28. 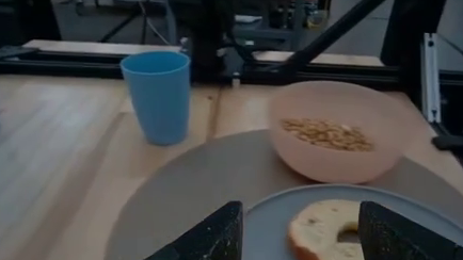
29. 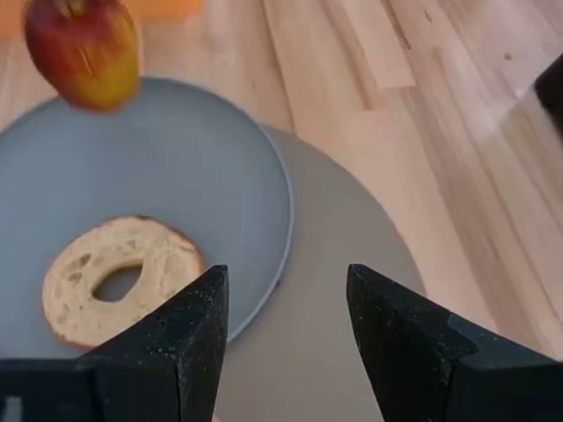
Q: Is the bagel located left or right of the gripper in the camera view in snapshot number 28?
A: right
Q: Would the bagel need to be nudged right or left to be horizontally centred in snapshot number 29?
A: right
